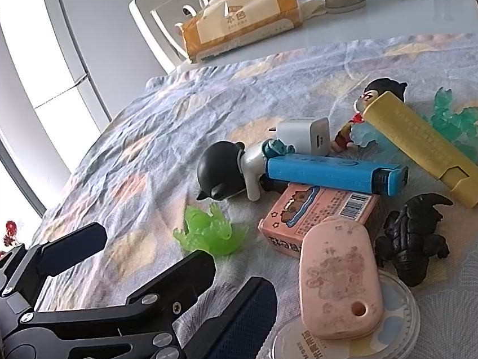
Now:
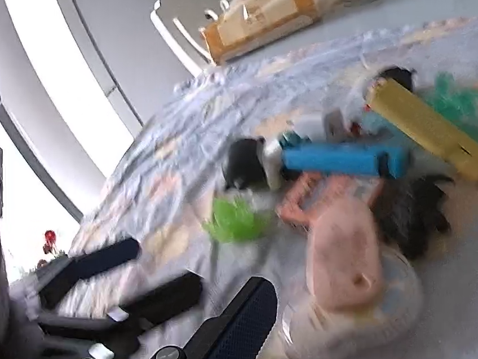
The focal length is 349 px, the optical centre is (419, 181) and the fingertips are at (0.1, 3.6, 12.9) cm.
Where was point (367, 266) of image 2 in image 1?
[365, 290]
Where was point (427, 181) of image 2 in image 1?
[424, 201]
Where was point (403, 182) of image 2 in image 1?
[397, 200]
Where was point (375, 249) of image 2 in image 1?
[373, 272]
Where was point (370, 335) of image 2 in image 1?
out of view
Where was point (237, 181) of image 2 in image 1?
[213, 189]
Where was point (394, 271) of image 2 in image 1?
[392, 297]
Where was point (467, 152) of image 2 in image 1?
[464, 172]
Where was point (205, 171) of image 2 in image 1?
[176, 175]
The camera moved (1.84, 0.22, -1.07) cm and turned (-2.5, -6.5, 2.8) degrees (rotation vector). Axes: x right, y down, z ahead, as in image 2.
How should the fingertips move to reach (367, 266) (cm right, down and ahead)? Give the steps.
Same point in image 1: (365, 290)
Lens distortion: small
Corrected for the turn = (365, 290) rotated by (2.5, 6.5, -2.8) degrees = (410, 274)
Disparity in x = 410 - 367 = 43 px
Pixels from centre = 410 - 419 = -9 px
Depth = (focal length * move right - pixels from centre * move ahead) / disparity = (349 * 1.84 - (-9) * (-1.07)) / 43 = (642.16 - 9.63) / 43 = 632.53 / 43 = 14.7 cm
Right of the camera = (x - centre x) * depth / focal length = (367 - 419) * 14.7 / 349 = -2.2 cm
Down from the camera = (y - centre y) * depth / focal length = (266 - 181) * 14.7 / 349 = 3.6 cm
Offset = (right, down, depth) - fingertips = (-2.2, 3.6, 14.7) - (0.1, 3.6, 12.9) = (-2.3, 0.0, 1.8) cm
Between the fingers? no
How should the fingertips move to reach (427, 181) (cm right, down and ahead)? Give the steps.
Same point in image 1: (424, 201)
Lens distortion: small
Corrected for the turn = (424, 201) rotated by (2.5, 6.5, -2.8) degrees = (464, 185)
Disparity in x = 464 - 427 = 37 px
Pixels from centre = 464 - 419 = 45 px
Depth = (focal length * move right - pixels from centre * move ahead) / disparity = (349 * 1.84 - 45 * (-1.07)) / 37 = (642.16 - (-48.15)) / 37 = 690.31 / 37 = 18.7 cm
Right of the camera = (x - centre x) * depth / focal length = (427 - 419) * 18.7 / 349 = 0.4 cm
Down from the camera = (y - centre y) * depth / focal length = (181 - 181) * 18.7 / 349 = 0.0 cm
Offset = (right, down, depth) - fingertips = (0.4, 0.0, 18.7) - (0.1, 3.6, 12.9) = (0.3, -3.6, 5.8) cm
Between the fingers? no
